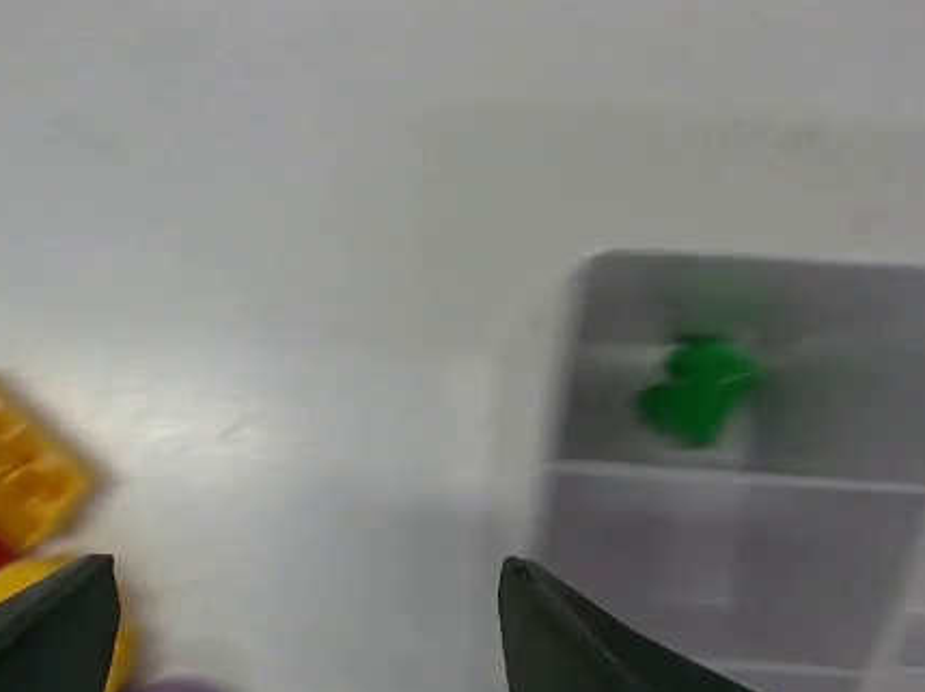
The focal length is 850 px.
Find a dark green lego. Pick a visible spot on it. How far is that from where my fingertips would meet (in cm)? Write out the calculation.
Where the fingertips would meet: pixel (304, 579), depth: about 14.9 cm
Dark green lego: pixel (714, 378), depth: about 28.0 cm
Ahead = object depth - fingertip depth = 28.0 - 14.9 = 13.1 cm
Right of the fingertips: about 13.1 cm
Down from the fingertips: about -5.0 cm
Total distance = sqrt(ahead^2 + right^2 + down^2) = sqrt(13.1^2 + 13.1^2 + (-5.0)^2) = 19.2 cm
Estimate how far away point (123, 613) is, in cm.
32.0
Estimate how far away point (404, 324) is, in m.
0.312
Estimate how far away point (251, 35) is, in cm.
30.9
